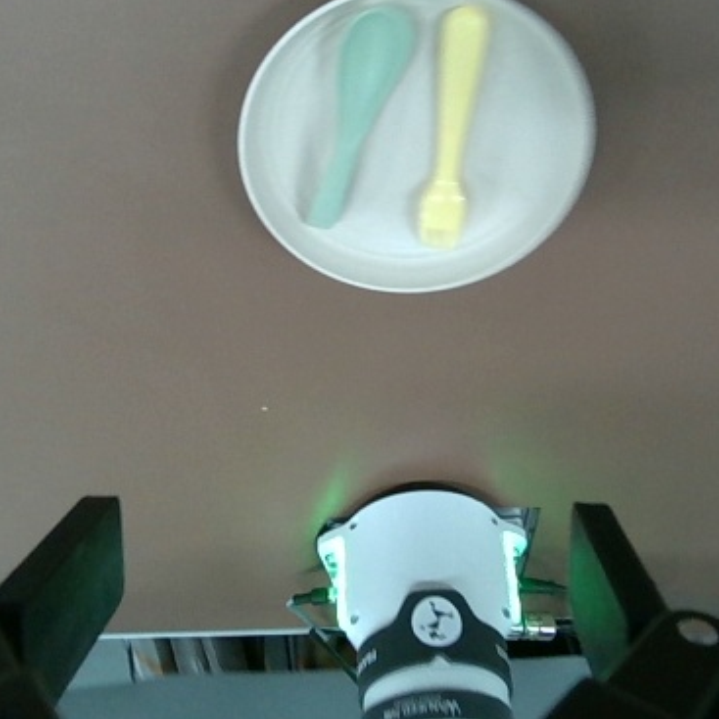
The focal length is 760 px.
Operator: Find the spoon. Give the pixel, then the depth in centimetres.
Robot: [357, 114], 43.5 cm
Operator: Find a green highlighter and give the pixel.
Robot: I don't see the green highlighter anywhere in the frame.
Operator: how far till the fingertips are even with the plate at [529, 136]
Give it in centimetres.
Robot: 30.3 cm or so.
